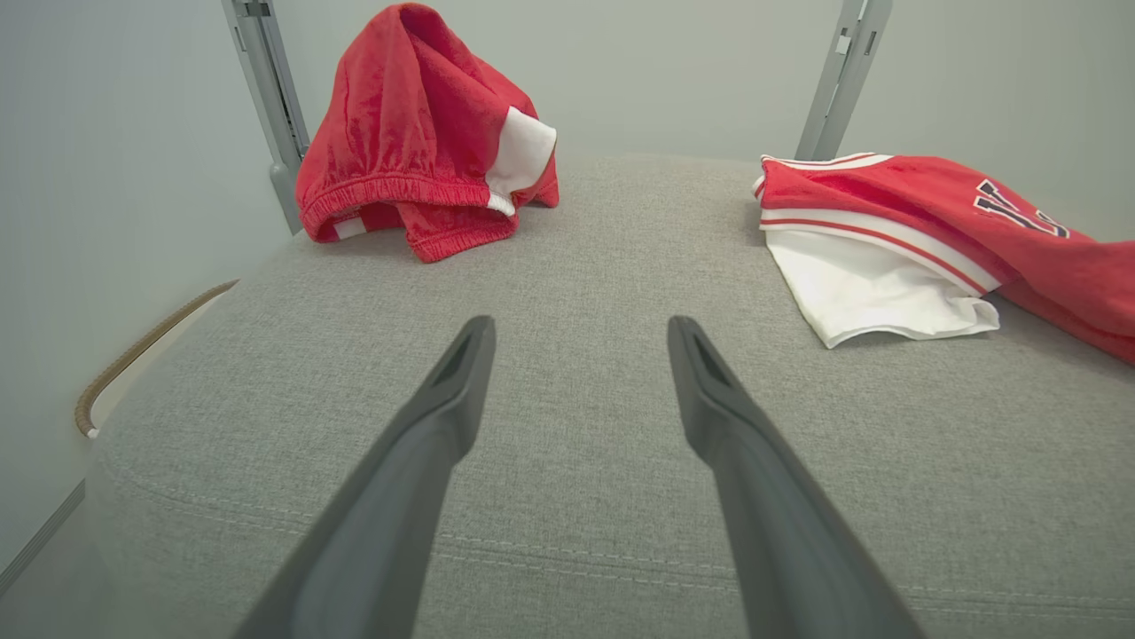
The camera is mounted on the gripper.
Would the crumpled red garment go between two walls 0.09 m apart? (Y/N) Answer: N.
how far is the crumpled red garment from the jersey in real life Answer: Roughly 0.315 m.
